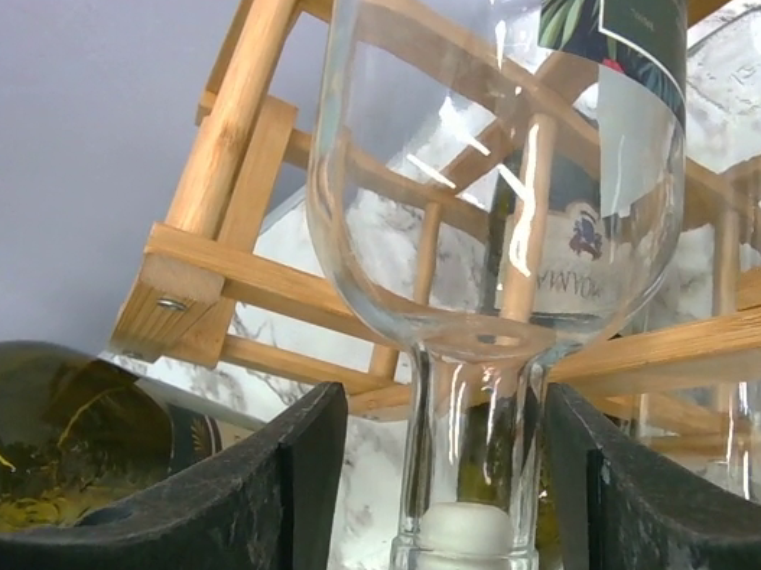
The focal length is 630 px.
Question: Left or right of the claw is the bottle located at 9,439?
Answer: Left

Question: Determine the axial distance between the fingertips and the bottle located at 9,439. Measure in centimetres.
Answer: 1.5 centimetres

